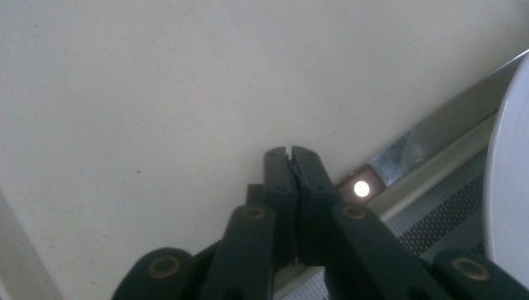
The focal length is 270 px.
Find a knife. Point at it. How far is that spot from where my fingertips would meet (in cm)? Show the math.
Where the fingertips would meet: at (285, 165), depth ~ 11.2 cm
Knife: at (473, 106), depth ~ 10.5 cm
Forward = object depth - fingertip depth = 10.5 - 11.2 = -0.7 cm
Right of the fingertips ~ 7.3 cm
Down from the fingertips ~ -2.3 cm
Straight-line distance = sqrt(forward**2 + right**2 + down**2) = sqrt((-0.7)**2 + 7.3**2 + (-2.3)**2) = 7.7 cm
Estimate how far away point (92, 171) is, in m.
0.12
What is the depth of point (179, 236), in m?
0.11
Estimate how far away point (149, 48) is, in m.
0.13
